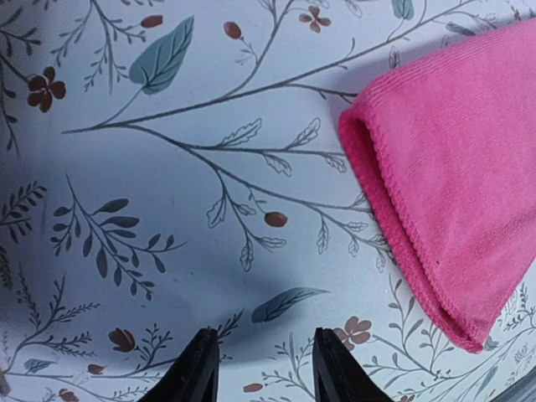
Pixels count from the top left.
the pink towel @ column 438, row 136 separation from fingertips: 105 millimetres
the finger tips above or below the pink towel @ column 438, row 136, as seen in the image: below
